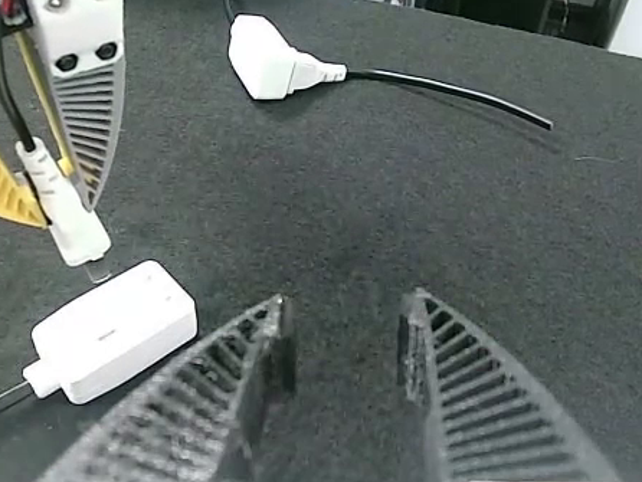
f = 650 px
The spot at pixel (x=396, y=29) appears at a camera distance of 39.3cm.
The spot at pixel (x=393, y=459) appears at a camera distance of 21.0cm.
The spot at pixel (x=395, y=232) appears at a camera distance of 27.5cm.
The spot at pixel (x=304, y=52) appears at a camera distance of 37.0cm.
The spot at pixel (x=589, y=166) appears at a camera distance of 30.8cm.
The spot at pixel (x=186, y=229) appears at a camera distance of 27.3cm.
